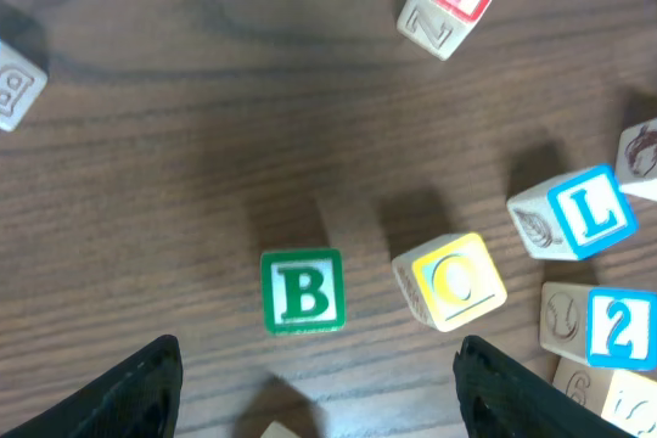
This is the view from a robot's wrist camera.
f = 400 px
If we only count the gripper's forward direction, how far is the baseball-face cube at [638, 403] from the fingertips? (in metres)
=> about 0.033 metres
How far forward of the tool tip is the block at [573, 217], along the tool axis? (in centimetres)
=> about 6.9 centimetres
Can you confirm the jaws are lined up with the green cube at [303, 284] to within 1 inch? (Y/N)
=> Y
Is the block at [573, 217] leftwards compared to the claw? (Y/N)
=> N
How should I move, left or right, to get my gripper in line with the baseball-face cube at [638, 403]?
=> right
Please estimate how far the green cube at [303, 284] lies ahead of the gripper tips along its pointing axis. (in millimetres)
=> about 48 millimetres
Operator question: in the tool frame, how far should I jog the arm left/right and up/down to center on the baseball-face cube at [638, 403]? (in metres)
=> right by 0.124 metres, down by 0.056 metres
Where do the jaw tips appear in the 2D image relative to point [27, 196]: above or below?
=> below
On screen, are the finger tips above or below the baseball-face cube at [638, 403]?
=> above
